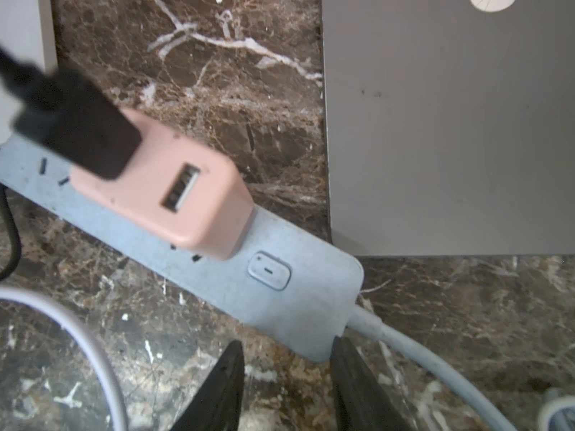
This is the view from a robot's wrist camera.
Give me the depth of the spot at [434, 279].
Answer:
Roughly 13.0 centimetres from the viewpoint.
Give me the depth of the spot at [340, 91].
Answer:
Roughly 13.5 centimetres from the viewpoint.
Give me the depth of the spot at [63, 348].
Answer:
Roughly 12.2 centimetres from the viewpoint.
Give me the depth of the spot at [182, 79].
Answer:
Roughly 15.0 centimetres from the viewpoint.
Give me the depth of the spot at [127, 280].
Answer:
Roughly 12.8 centimetres from the viewpoint.
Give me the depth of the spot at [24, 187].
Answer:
Roughly 10.8 centimetres from the viewpoint.
